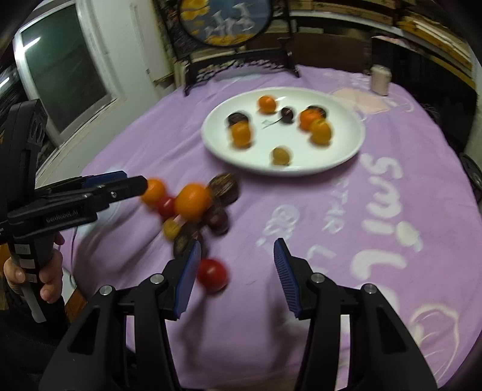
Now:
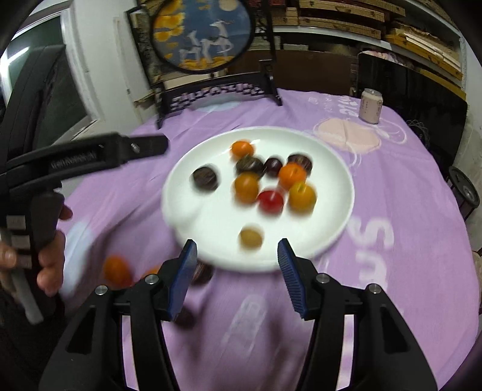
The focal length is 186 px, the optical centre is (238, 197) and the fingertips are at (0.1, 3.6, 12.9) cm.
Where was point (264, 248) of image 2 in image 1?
[292, 165]
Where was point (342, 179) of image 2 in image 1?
[354, 124]
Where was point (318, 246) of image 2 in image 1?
[334, 162]
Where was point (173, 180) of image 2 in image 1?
[210, 123]
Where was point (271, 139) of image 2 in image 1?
[292, 96]
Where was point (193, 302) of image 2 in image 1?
[229, 213]
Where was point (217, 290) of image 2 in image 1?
[252, 200]
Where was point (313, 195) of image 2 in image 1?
[329, 130]
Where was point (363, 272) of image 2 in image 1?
[377, 192]
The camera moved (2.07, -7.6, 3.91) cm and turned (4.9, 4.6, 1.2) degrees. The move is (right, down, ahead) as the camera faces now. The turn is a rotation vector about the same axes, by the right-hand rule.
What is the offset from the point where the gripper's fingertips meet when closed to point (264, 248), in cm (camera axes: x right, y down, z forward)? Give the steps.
In image 1: (292, 165)
Lens distortion: small
Without the rotation = (292, 165) rotated by (-4.9, -4.6, -1.2) degrees = (275, 181)
Shift in y = 181 - 248 = -67 px
Pixels from centre = 181 - 197 = -16 px
Depth = (focal length * move down - pixels from centre * move ahead) / shift = (186 * (-7.6) - (-16) * 3.91) / (-67) = (-1413.6 - (-62.56)) / (-67) = -1351.04 / (-67) = 20.2 cm
Right of the camera ~ 2.8 cm
Down from the camera ~ 5.7 cm
From the fingertips = (right, down, depth) - fingertips = (2.8, 5.7, 20.2) - (0.1, 3.6, 12.9) = (2.7, 2.1, 7.3) cm
If I closed now, would that point be between the fingertips? no
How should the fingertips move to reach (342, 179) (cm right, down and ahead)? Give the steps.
In image 1: (354, 124)
Lens distortion: too large to triangulate
Estimated depth ~ 22.1 cm
Right of the camera ~ 14.0 cm
Down from the camera ~ -2.4 cm
From the fingertips = (right, down, depth) - fingertips = (14.0, -2.4, 22.1) - (0.1, 3.6, 12.9) = (13.9, -6.0, 9.2) cm
If I closed now, would that point be between the fingertips? no
